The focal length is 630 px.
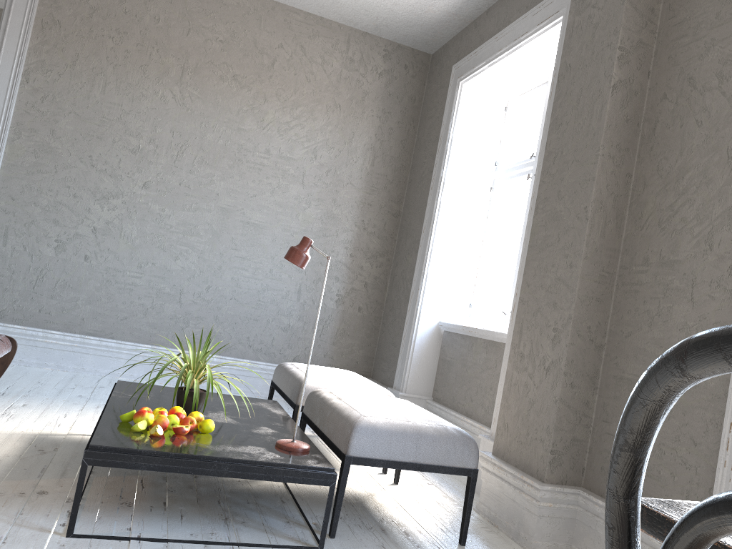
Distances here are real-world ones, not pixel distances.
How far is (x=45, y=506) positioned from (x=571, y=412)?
6.83ft

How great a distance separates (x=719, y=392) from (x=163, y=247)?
4164 millimetres

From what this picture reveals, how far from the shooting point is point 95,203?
4892 millimetres

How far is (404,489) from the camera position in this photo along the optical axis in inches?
130

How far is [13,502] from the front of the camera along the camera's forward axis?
219cm

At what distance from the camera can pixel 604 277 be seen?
9.27ft

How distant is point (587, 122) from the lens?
2.95 meters

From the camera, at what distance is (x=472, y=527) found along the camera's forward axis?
113 inches

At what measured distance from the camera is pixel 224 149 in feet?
17.1

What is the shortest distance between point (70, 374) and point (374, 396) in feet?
9.25

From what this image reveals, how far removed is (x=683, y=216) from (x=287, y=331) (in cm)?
360

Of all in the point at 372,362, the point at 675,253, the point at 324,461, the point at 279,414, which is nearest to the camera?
the point at 324,461

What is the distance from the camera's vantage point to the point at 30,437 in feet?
9.75

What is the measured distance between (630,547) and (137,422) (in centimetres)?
218

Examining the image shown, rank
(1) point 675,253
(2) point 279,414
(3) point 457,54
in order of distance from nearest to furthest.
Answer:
(1) point 675,253 → (2) point 279,414 → (3) point 457,54

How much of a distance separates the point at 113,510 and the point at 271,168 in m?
3.53

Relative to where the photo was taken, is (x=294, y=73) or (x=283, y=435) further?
(x=294, y=73)

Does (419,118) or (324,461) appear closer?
(324,461)

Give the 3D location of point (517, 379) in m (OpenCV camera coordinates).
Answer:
(0.60, 0.51, 3.07)

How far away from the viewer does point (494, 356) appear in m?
4.14

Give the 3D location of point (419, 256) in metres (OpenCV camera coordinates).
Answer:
(0.21, -0.15, 5.05)

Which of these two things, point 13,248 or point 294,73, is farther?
point 294,73

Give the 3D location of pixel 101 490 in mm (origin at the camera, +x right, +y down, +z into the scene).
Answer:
(-1137, 842, 2465)
